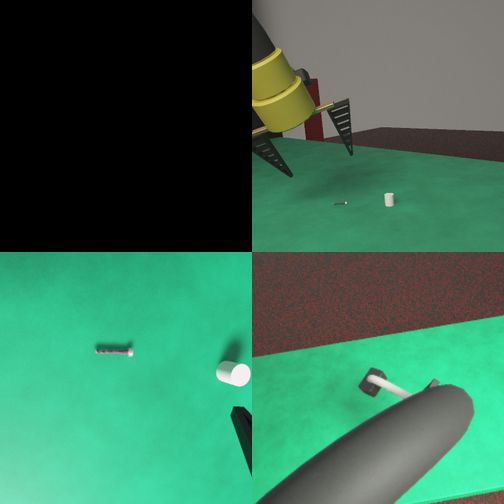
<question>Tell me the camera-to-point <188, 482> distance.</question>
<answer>0.244 m.</answer>
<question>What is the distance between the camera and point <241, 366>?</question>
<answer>0.219 m.</answer>
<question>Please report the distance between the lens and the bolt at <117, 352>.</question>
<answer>0.206 m.</answer>
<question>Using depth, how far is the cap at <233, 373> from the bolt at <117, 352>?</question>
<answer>0.078 m.</answer>
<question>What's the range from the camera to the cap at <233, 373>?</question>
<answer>0.218 m.</answer>
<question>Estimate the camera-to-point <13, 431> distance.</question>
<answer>0.199 m.</answer>
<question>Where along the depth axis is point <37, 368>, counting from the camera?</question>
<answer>0.197 m.</answer>
